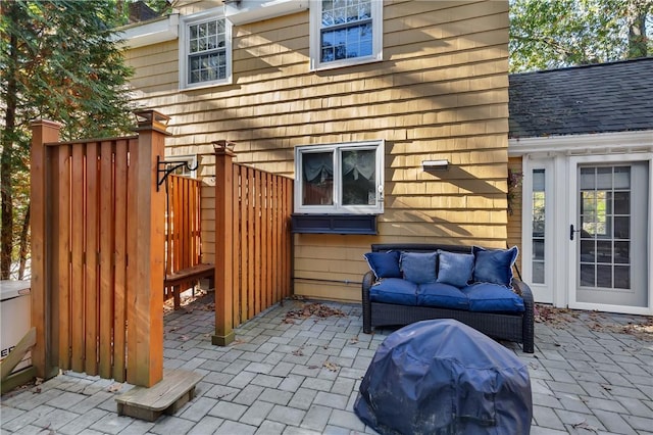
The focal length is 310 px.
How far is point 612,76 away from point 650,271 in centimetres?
358

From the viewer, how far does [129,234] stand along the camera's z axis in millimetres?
2324

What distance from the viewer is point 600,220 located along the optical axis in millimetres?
4352

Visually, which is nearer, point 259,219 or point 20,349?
point 20,349

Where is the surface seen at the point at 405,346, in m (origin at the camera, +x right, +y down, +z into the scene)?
(0.52, 0.84, 2.02)

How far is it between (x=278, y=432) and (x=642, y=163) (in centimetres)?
551

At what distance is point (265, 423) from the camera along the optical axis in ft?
6.68

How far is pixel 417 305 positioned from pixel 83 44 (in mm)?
5553

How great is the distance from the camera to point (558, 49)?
1035 centimetres

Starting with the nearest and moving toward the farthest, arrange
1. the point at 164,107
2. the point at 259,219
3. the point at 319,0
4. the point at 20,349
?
the point at 20,349 < the point at 259,219 < the point at 319,0 < the point at 164,107

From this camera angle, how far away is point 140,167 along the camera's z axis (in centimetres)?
225

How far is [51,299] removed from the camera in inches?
101

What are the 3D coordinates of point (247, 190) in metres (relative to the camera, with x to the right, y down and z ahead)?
(-0.94, -0.32, 3.69)

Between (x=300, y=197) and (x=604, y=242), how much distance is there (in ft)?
14.4

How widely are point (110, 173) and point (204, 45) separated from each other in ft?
13.7

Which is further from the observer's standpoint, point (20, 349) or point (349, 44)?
point (349, 44)

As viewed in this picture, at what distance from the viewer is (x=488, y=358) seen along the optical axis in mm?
1860

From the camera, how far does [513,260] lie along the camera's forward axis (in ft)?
11.6

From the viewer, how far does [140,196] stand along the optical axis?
2260 mm

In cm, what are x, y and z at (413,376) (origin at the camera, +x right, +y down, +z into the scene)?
(53, 96, 187)

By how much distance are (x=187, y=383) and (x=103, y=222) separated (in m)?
1.39

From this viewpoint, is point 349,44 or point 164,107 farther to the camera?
point 164,107

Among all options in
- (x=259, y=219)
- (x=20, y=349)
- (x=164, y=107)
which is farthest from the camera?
(x=164, y=107)
